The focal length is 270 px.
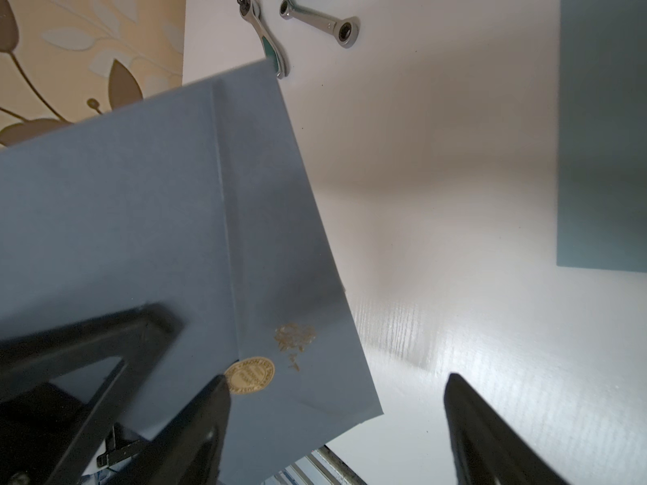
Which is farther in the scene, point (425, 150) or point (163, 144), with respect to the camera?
point (425, 150)

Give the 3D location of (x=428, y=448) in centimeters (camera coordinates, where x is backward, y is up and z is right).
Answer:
(-22.4, -15.9, 8.7)

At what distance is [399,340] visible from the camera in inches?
9.39

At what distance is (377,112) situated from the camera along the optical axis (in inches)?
9.76

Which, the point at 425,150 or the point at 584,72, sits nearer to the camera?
the point at 584,72

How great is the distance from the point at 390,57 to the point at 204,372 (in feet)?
0.862

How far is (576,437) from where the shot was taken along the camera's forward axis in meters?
0.161

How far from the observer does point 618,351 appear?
0.483ft

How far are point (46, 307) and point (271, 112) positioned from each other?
0.097 m

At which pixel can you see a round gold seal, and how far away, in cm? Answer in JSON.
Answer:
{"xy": [249, 375], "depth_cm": 14.0}

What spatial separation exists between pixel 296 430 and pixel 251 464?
3.5 cm

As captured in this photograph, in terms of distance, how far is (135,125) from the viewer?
0.080m

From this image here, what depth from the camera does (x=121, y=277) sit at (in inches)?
3.89

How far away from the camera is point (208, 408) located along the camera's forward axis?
8.4 cm

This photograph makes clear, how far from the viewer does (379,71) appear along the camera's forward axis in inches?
9.66

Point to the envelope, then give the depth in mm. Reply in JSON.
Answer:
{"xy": [107, 210], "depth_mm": 87}

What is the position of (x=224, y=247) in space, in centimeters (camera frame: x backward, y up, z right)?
(-10.6, -0.2, -3.8)

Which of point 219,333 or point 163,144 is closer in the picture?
point 163,144

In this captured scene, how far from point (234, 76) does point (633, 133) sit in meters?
0.203
